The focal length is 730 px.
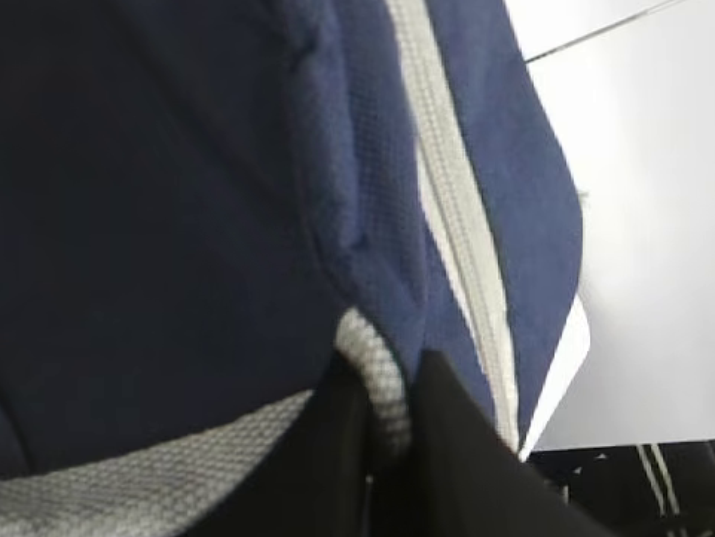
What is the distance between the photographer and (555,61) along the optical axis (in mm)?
638

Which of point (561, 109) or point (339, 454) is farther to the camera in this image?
point (561, 109)

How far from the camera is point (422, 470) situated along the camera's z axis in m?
0.09

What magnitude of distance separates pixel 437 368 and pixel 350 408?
19 millimetres

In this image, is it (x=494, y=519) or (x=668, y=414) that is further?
(x=668, y=414)

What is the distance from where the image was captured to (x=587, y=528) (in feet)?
0.23

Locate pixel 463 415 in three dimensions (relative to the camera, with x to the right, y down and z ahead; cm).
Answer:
(1.4, 1.9, 9.5)

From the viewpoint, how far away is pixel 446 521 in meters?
0.07

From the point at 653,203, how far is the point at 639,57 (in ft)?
0.43

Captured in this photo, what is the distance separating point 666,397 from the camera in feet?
2.39

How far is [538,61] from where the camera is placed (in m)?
0.64

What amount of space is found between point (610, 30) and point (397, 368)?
588 millimetres

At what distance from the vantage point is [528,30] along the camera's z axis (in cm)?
64.0

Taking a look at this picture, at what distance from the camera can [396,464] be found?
105 mm

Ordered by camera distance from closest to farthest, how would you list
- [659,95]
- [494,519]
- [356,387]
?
1. [494,519]
2. [356,387]
3. [659,95]

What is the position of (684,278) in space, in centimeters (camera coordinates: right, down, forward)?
(30.3, 0.9, 67.4)

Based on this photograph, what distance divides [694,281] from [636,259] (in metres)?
0.05

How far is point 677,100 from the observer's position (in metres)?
0.61

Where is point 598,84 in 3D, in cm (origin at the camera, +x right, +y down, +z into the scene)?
(21.2, -16.2, 63.2)

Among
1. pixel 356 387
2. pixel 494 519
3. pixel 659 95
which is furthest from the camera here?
pixel 659 95

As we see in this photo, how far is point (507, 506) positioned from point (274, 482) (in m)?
0.02
